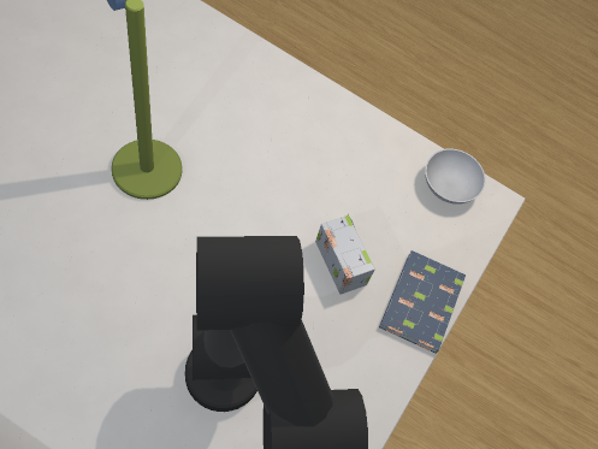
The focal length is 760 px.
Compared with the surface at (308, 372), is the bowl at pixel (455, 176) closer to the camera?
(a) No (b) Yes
a
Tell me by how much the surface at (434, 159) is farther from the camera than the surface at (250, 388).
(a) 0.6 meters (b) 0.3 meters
b
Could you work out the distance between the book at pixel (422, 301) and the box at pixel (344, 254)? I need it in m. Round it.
0.2 meters
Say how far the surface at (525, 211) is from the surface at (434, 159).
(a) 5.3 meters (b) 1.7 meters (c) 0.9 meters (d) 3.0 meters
c
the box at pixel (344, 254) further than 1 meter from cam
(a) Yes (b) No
a
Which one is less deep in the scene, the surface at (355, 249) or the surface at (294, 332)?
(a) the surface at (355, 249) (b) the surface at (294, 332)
b
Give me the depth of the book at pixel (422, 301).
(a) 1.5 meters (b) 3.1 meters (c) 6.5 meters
a
